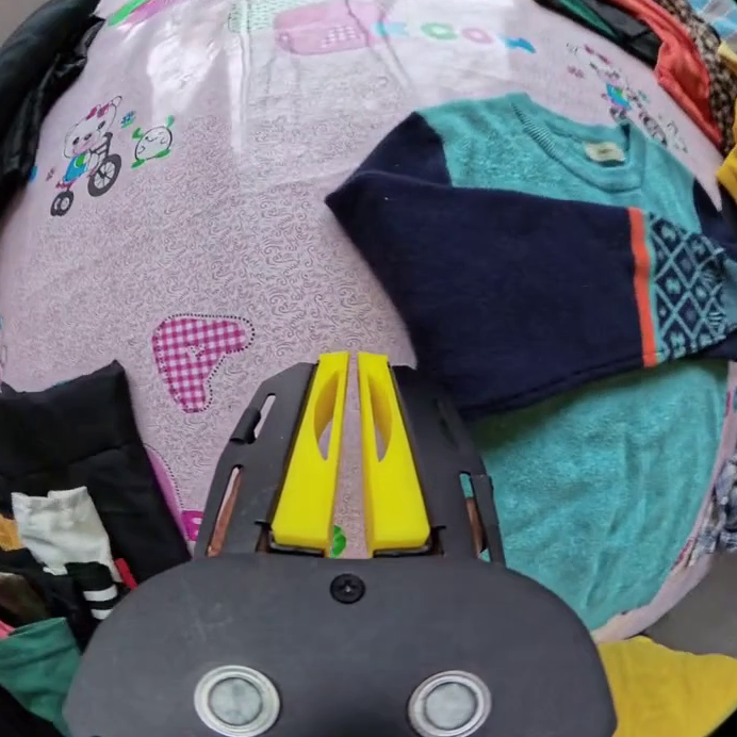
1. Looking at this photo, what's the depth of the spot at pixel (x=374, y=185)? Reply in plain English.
7.8 inches.
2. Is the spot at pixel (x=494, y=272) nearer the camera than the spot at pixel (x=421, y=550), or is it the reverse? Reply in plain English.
Pretty sure it's the spot at pixel (x=421, y=550).
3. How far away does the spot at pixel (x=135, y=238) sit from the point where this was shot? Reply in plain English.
That's 8.6 inches.
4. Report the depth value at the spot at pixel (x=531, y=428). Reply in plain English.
The spot at pixel (x=531, y=428) sits about 9.3 inches away.
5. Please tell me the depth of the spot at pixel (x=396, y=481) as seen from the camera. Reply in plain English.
3.0 inches.
